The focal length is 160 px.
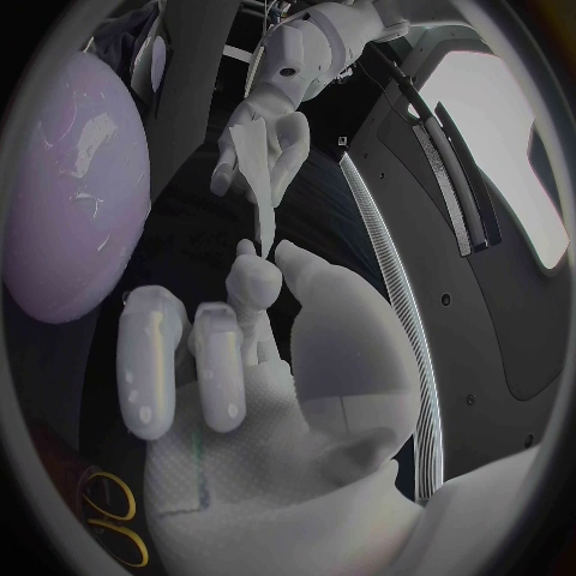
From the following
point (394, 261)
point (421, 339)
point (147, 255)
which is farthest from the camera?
point (394, 261)

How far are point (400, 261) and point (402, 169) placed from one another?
1010mm

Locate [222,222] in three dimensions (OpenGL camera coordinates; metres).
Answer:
(-0.322, 0.278, -0.795)

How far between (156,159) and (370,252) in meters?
1.844

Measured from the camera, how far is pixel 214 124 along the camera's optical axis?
3.651ft

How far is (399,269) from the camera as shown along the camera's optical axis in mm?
1423

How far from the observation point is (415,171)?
4.392 ft

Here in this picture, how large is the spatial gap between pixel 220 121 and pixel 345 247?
154.3 cm

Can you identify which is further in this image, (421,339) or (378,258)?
(378,258)

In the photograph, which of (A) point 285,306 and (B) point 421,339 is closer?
(A) point 285,306

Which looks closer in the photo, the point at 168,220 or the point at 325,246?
the point at 168,220

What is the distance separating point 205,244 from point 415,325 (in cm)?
167.5

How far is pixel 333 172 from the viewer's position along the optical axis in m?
2.140

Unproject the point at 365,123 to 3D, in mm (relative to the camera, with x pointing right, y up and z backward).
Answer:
(1512, 2434, -2147)

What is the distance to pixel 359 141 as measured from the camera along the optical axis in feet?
7.504

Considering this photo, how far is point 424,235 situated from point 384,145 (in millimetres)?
1383

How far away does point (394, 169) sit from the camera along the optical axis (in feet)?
5.341

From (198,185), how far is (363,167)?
252.0 cm

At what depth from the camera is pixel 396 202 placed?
62.72 inches

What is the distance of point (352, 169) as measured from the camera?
91.21 inches

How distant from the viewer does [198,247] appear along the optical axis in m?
0.674

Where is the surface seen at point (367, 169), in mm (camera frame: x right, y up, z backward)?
(1325, 1484, -2071)

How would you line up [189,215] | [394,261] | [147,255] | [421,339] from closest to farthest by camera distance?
[147,255], [189,215], [421,339], [394,261]
